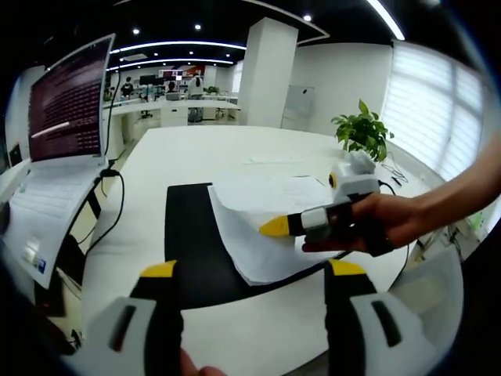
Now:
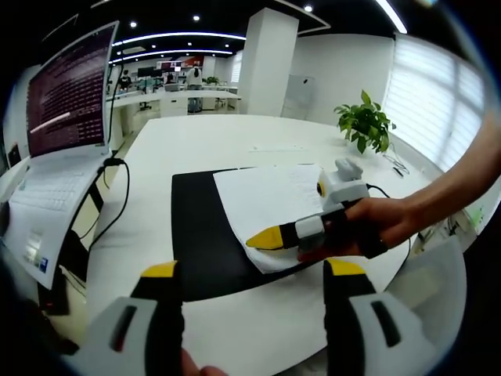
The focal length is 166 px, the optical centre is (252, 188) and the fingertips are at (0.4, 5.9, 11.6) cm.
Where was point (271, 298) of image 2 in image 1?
[270, 306]
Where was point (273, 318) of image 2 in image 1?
[273, 325]
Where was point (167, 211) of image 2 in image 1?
[162, 221]
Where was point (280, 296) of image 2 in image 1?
[279, 304]
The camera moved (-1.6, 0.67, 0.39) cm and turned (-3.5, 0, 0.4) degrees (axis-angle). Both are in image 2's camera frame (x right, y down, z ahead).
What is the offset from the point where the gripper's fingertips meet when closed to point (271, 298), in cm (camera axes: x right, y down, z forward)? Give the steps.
Same point in image 1: (270, 306)
Lens distortion: too large to triangulate
Depth by eye ≈ 20.2 cm
Right of the camera ≈ 2.8 cm
Down from the camera ≈ 16.0 cm
Offset = (right, down, depth) - fingertips = (2.8, 16.0, 20.2) - (0.4, 5.9, 11.6) = (2.4, 10.1, 8.6) cm
Would closing now pinch that exact spot? no
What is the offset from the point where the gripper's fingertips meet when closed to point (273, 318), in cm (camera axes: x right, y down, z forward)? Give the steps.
Same point in image 1: (273, 325)
Lens distortion: too large to triangulate
Depth by eye ≈ 17.6 cm
Right of the camera ≈ 3.0 cm
Down from the camera ≈ 18.1 cm
Offset = (right, down, depth) - fingertips = (3.0, 18.1, 17.6) - (0.4, 5.9, 11.6) = (2.6, 12.2, 6.0) cm
Would closing now pinch that exact spot? no
